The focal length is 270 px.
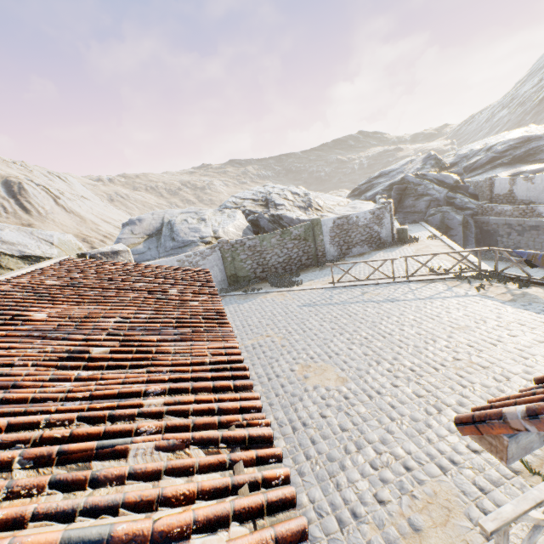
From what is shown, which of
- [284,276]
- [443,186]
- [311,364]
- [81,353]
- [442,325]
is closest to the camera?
[81,353]

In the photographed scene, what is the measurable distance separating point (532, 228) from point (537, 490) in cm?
2345

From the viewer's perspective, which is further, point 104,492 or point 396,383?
point 396,383

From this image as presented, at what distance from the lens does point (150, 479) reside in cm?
186

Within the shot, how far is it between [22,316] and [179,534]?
402 cm

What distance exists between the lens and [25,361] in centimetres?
283

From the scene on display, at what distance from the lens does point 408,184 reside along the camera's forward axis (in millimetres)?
27703

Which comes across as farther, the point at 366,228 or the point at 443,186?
the point at 443,186

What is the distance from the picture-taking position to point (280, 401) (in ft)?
23.1

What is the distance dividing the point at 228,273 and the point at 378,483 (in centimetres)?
1386

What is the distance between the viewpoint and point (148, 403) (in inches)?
99.1

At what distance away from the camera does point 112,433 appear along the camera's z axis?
213 cm

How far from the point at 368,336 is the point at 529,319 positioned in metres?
4.77

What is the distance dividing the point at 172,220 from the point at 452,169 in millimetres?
32458

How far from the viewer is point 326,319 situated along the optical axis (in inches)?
431

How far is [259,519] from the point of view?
168 centimetres

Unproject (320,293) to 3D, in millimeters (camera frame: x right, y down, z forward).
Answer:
(2429, 1096, 13758)

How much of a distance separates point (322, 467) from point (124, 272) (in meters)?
6.58

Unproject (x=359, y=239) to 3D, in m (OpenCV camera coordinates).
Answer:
(6.26, -2.35, 19.55)

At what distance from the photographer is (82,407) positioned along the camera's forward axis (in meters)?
2.34

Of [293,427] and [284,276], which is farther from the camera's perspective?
[284,276]

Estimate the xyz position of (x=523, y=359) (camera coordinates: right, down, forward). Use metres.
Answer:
(6.25, 2.19, 6.77)

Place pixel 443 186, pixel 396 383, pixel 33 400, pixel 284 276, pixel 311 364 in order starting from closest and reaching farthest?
1. pixel 33 400
2. pixel 396 383
3. pixel 311 364
4. pixel 284 276
5. pixel 443 186
